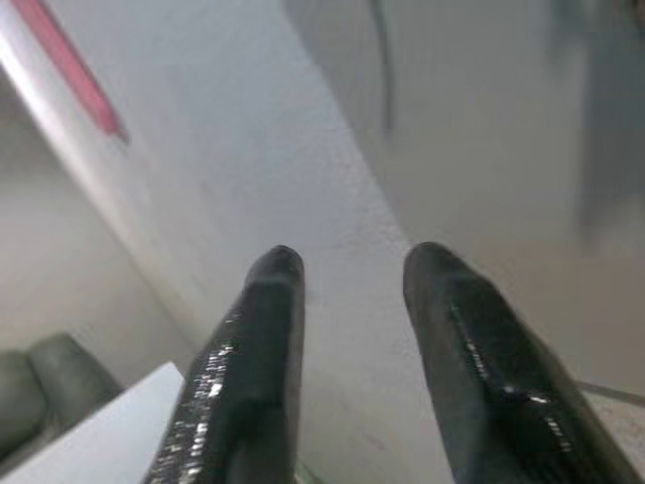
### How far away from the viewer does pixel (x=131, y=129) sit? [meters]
0.498 meters.

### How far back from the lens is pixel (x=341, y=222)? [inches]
8.0 inches.

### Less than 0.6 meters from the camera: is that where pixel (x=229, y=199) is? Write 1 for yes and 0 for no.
1

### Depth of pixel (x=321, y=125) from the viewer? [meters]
0.176 meters.

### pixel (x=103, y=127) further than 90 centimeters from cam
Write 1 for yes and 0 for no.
0

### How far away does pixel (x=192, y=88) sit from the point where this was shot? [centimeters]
27.9 centimeters.

